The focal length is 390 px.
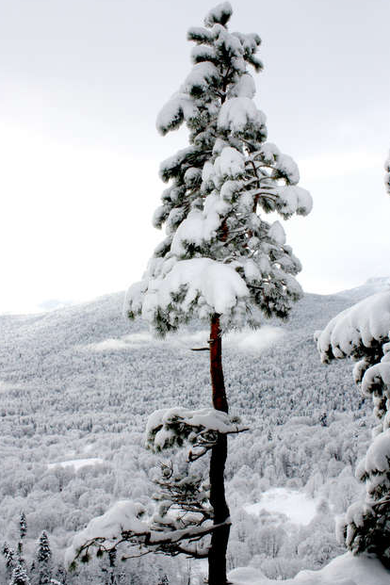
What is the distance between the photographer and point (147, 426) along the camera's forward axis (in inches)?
262

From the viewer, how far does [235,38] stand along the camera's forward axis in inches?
276

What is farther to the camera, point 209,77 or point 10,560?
point 10,560

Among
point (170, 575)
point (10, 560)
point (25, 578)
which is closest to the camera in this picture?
point (25, 578)

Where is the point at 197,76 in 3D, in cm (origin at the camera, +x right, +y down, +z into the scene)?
(4, -384, 687)

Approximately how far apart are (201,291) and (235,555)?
88.6 m

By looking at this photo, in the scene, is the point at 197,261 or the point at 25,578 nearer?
the point at 197,261

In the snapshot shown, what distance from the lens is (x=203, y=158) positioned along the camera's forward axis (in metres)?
7.97

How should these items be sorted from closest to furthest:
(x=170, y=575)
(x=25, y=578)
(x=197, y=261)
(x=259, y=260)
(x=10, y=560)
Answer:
1. (x=197, y=261)
2. (x=259, y=260)
3. (x=25, y=578)
4. (x=10, y=560)
5. (x=170, y=575)

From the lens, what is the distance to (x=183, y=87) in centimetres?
707

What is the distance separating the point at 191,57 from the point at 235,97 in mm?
1105

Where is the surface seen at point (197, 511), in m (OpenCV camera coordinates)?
(0.04, 3.96, 6.96)

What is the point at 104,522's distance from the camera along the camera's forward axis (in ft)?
19.2

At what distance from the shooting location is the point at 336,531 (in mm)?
8752

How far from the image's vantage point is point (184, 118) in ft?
23.5

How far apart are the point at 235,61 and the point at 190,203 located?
8.88 ft

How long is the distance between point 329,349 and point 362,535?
475 cm

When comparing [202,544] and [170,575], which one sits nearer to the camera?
[202,544]

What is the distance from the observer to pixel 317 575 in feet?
25.4

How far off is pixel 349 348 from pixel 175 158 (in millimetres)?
4818

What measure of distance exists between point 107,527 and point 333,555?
269ft

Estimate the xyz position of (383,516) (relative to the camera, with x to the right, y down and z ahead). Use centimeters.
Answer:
(387, 459, 788)

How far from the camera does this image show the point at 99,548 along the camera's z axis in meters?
5.71
